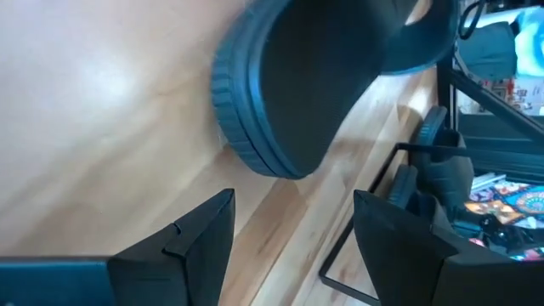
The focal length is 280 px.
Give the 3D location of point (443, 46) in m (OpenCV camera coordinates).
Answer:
(0.123, -0.080, 0.199)

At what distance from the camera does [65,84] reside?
0.271ft

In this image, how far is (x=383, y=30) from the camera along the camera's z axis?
202 millimetres

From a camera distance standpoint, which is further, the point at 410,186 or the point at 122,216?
the point at 410,186

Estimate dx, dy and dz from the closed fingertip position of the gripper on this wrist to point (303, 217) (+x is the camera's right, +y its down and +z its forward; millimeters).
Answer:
(11, 25, 85)

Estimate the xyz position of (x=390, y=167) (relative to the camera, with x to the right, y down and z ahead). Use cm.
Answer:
(13.4, 1.3, 31.6)

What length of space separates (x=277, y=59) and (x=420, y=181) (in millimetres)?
342

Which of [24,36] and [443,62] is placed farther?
[443,62]

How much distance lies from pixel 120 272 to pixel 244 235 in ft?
0.383

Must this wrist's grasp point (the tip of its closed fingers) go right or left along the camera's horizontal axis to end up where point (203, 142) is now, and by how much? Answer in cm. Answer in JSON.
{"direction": "left", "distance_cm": 4.2}

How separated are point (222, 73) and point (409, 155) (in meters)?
0.341

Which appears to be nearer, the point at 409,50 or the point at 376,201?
the point at 376,201

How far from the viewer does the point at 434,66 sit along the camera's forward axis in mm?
452

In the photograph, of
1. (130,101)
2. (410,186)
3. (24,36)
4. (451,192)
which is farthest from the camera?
(451,192)

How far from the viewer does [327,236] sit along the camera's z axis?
22.6 cm

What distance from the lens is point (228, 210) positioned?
0.299 ft

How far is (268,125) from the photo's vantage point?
113mm

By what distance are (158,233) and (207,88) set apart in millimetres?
72

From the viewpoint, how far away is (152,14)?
0.325ft

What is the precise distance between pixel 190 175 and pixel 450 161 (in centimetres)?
37.1

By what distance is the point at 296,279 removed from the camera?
0.197m

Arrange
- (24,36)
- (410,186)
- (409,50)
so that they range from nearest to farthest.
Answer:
1. (24,36)
2. (409,50)
3. (410,186)

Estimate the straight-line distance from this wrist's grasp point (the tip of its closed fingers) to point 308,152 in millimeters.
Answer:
35

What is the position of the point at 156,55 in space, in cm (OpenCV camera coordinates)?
(-4.4, -3.7, 10.2)

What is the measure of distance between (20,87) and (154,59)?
40 millimetres

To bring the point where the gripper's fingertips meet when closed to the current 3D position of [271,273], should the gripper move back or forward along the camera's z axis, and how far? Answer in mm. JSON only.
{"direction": "forward", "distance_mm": 64}

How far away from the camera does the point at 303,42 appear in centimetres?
12.9
